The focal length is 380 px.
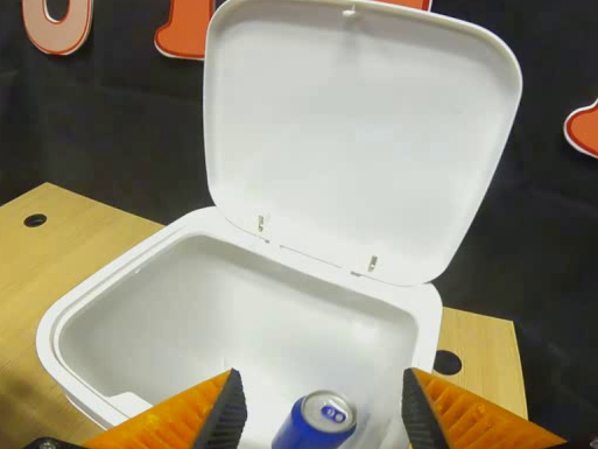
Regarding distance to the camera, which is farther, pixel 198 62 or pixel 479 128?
pixel 198 62

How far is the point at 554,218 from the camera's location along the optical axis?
38.6cm

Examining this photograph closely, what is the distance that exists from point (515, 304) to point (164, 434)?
0.568 m

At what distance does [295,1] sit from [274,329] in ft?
0.954

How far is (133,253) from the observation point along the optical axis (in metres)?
0.239

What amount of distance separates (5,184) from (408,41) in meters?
0.988

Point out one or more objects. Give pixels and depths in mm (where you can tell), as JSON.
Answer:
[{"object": "white garbage bin", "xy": [72, 337], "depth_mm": 182}, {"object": "blue pop can", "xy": [311, 429]}]

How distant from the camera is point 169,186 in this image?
605mm

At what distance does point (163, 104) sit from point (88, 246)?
353mm

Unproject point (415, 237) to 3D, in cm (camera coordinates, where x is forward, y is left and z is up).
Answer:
(22.9, -7.4, -0.9)

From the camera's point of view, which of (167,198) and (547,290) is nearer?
(547,290)

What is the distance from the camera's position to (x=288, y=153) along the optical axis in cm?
23.8

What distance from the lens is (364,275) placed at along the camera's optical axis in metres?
0.259

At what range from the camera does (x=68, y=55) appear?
0.479 m

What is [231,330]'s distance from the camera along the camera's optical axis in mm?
352

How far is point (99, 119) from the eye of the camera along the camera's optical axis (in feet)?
1.822

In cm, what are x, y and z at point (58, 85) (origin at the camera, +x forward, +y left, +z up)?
(53.7, 44.6, 28.3)

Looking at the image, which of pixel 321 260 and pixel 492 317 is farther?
pixel 492 317
